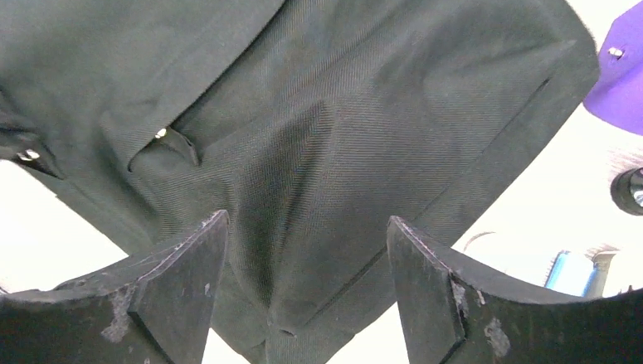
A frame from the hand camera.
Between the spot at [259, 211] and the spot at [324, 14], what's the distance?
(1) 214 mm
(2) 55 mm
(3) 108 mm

(3)

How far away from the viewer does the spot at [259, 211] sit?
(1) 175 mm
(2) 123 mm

(1)

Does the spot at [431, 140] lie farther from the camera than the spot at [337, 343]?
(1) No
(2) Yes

(1)

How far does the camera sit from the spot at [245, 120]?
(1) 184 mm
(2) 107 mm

(1)

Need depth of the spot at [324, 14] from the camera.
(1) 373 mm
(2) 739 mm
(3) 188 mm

(3)

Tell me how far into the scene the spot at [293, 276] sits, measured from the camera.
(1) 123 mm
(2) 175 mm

(2)

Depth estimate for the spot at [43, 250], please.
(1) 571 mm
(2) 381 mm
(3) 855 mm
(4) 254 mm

(2)

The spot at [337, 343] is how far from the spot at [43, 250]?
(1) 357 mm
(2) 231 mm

(1)

